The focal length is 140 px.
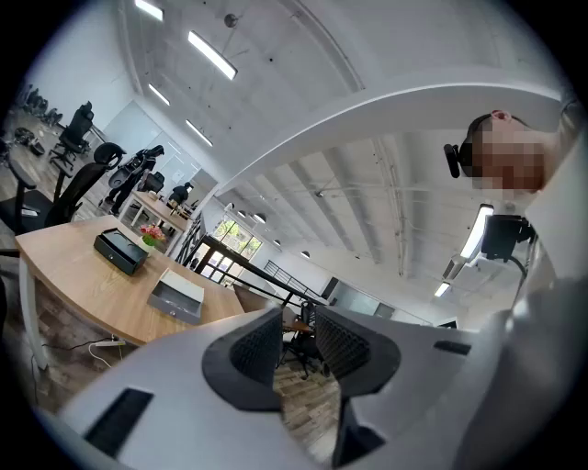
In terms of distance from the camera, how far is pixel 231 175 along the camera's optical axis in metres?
4.867

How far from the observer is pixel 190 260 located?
1198mm

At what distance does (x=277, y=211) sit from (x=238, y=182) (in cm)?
341.7

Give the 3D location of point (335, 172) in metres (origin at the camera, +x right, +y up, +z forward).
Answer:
(0.877, 1.434, 2.838)

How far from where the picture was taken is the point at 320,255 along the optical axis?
695.4 cm

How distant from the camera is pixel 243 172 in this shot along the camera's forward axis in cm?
241.4

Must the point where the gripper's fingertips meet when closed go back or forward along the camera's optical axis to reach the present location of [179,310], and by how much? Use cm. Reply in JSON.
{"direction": "forward", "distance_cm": 33.6}

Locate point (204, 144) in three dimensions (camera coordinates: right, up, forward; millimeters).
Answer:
(-3385, 3431, 4033)

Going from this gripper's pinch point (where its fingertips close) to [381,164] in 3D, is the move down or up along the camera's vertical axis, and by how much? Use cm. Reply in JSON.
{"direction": "up", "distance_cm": 123.3}

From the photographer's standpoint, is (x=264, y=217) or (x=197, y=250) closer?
(x=197, y=250)

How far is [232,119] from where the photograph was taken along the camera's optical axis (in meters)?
3.104

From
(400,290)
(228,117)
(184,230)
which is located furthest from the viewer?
(400,290)

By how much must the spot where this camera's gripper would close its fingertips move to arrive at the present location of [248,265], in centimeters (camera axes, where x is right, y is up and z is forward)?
(-58.3, -29.7, 150.8)

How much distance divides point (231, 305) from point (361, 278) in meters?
5.865

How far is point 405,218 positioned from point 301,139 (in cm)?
269.7

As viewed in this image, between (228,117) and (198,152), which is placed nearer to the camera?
(228,117)

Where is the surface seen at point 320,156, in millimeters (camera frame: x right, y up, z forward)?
(557, 1859, 2916)

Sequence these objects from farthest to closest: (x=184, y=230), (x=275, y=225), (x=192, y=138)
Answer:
(x=275, y=225), (x=192, y=138), (x=184, y=230)

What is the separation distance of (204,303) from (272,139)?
3842 millimetres

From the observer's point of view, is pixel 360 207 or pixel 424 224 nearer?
pixel 424 224

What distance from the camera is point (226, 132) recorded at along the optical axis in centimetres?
373.2

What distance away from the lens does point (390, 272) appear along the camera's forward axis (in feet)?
16.384

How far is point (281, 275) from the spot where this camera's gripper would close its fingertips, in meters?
7.009

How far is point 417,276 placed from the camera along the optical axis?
3.971m

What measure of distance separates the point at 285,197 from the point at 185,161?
3.968 meters

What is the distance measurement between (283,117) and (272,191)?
9.860ft

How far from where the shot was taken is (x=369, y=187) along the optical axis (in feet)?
8.807
